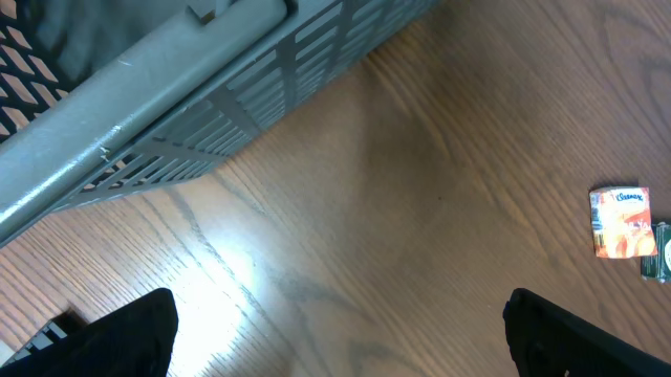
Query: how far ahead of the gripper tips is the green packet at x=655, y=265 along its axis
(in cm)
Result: ~22.6 cm.
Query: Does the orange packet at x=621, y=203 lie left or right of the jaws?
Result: Right.
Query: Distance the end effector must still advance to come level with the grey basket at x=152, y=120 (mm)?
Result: ~50 mm.
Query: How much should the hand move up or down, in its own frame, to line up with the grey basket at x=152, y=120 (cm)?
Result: Up: 4.1 cm.
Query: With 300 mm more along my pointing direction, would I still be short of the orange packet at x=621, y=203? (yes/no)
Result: No.
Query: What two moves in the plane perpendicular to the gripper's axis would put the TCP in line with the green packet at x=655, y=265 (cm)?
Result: Right: 34.9 cm; down: 16.6 cm.
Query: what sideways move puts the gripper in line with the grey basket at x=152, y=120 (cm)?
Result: Left: 6.7 cm.
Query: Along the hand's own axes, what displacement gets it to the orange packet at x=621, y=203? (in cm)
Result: Right: 29.8 cm; down: 9.7 cm; forward: 24.2 cm.
